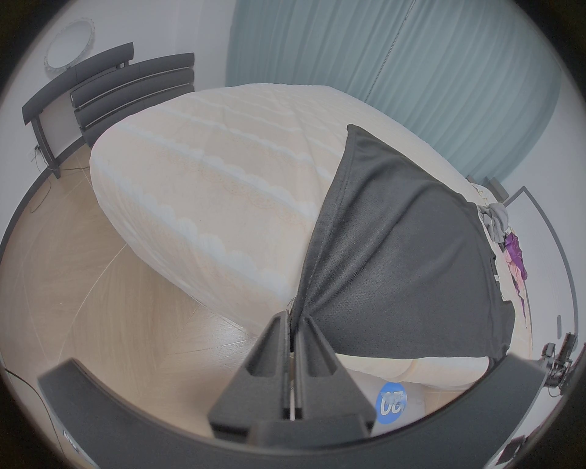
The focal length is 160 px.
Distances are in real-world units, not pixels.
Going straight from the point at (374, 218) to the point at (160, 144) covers 28.3 cm.
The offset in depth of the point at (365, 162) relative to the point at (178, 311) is -17.5 cm.
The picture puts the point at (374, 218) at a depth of 16.4 cm.
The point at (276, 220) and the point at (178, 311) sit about 50.6 cm from each other.
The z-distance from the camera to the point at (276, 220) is 13.8 cm.
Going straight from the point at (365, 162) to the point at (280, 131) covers 14.7 cm.
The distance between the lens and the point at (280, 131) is 23.0 cm.
